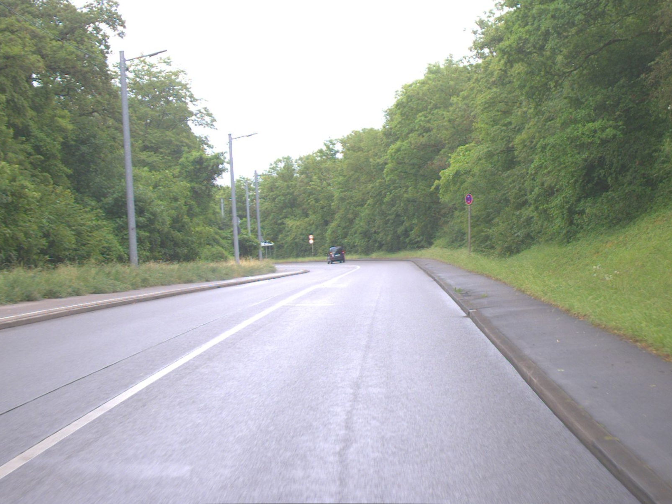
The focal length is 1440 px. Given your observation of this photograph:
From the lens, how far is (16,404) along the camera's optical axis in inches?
497

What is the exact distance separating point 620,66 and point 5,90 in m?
25.6

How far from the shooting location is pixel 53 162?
66.6 meters

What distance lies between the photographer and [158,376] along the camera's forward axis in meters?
14.9

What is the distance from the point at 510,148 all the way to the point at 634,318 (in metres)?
50.1

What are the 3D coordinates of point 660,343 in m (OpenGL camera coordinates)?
(3.52, -0.99, -15.67)

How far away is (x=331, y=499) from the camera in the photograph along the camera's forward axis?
8.12 meters

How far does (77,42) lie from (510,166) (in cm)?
2242

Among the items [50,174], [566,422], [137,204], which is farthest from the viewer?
[137,204]

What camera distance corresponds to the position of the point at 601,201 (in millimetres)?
49092

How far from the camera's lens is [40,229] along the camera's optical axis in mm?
49676

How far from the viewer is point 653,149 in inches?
1810

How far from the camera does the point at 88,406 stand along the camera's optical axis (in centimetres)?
1258

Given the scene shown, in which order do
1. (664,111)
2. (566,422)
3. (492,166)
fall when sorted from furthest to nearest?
(492,166)
(664,111)
(566,422)

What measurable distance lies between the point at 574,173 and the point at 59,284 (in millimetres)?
19998

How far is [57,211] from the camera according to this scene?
5257 centimetres

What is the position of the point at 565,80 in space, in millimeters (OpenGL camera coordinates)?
(7840, 5806, -49275)

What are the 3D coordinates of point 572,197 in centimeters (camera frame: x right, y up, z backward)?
(829, 190, -5056)

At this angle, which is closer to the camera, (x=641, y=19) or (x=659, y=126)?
(x=659, y=126)

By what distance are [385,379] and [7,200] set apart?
3196 centimetres

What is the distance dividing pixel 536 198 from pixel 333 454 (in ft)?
186

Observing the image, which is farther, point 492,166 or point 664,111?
point 492,166

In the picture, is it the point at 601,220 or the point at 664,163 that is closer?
the point at 664,163
